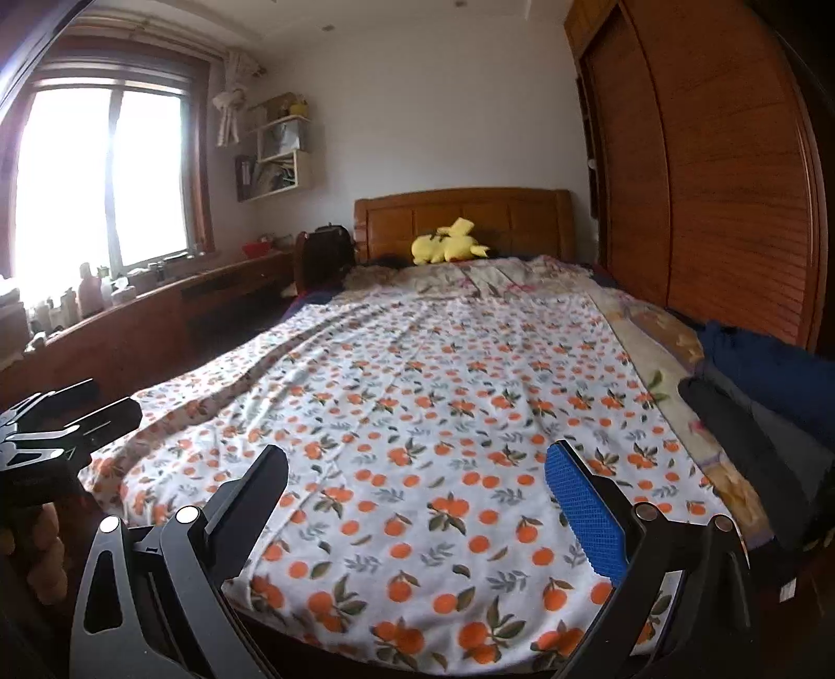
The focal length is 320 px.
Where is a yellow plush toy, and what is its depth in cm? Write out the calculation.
Location: (453, 244)
Edges: (412, 246), (473, 237)
Apparent size = √((473 - 412)² + (246 - 237)²) = 62 px
Physical size ≈ 37.2 cm
Distance from the camera = focal length × physical size / apparent size = 320 × 37.2 / 62 = 192.0 cm
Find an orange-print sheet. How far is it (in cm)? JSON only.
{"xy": [416, 540], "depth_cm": 28.8}
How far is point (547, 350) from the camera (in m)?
0.73
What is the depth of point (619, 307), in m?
0.82
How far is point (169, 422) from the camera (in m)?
0.49
